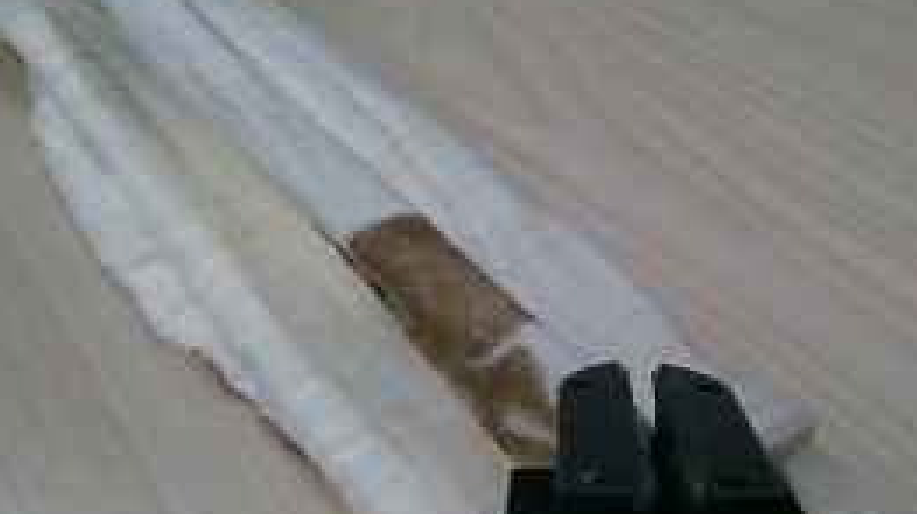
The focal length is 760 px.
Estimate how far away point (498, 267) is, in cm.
17.0
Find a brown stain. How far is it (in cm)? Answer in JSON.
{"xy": [463, 316], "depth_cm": 14.3}
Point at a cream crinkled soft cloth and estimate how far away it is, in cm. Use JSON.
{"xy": [323, 246], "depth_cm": 18.3}
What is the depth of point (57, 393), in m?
0.168
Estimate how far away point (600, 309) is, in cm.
16.4
